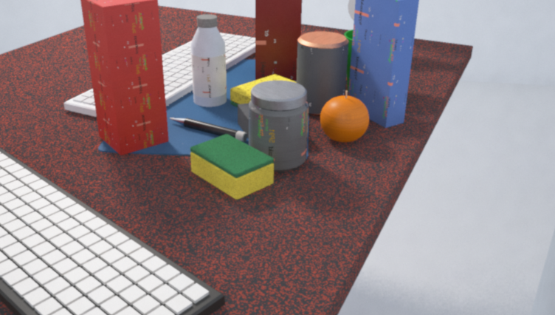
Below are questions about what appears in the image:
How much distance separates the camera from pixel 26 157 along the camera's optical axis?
74.6cm

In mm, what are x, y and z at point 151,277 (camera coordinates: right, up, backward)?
(-112, -106, -514)

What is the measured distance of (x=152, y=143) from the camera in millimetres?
771

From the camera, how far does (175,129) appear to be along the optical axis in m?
0.823

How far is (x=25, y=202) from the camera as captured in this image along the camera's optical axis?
2.045ft

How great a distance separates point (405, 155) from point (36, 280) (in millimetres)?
472

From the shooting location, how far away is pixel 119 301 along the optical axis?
19.17 inches

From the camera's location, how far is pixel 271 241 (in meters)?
0.594

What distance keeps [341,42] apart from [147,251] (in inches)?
17.05

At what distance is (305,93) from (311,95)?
0.163 m

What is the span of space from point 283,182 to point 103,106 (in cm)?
25.6

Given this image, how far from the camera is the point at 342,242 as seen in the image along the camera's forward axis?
594 mm

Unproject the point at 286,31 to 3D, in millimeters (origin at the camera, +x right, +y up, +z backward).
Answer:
(15, 208, -962)

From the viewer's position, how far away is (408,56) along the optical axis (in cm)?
80.7

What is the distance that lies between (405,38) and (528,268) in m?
1.352

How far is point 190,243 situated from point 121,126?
0.724 ft

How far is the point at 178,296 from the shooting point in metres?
0.494

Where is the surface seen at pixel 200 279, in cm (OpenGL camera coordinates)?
(-6.9, -10.9, -51.8)
